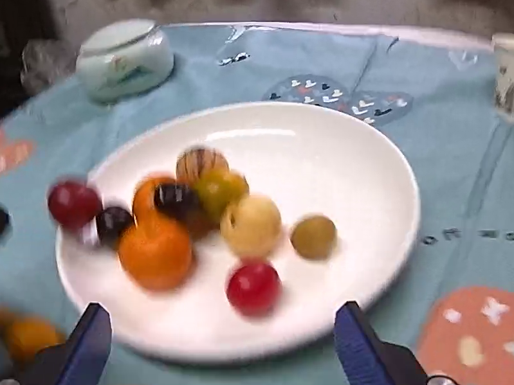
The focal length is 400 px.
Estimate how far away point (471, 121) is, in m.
0.337
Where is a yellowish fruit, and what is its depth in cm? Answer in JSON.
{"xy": [249, 227], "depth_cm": 24.0}
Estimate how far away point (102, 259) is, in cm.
27.7
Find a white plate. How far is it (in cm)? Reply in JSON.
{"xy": [318, 161], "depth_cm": 31.7}
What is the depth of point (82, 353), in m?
0.085
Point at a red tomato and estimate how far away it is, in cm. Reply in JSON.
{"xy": [253, 288], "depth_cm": 21.1}
